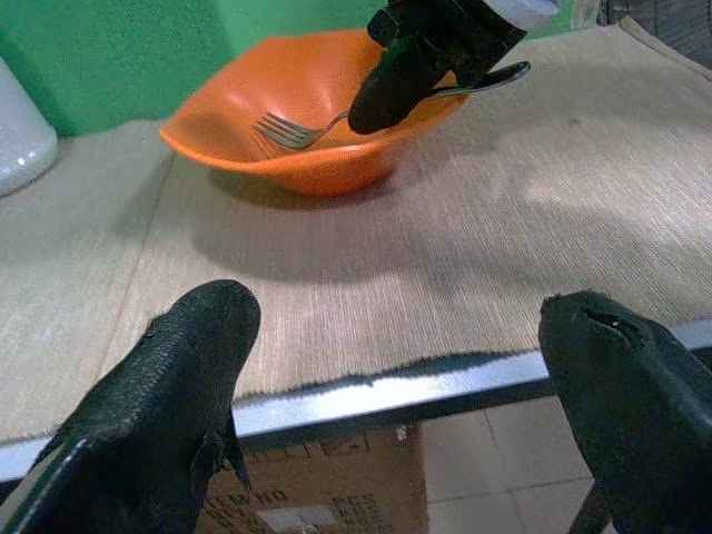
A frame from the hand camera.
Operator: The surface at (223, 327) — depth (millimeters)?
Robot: 82
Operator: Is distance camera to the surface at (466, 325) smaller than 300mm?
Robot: yes
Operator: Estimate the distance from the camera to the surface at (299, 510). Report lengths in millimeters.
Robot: 605
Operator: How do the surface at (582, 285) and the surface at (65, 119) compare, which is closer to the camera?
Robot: surface at (582, 285)
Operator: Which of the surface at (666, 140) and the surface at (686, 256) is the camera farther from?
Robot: surface at (666, 140)
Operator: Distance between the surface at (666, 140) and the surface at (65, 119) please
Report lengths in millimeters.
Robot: 489
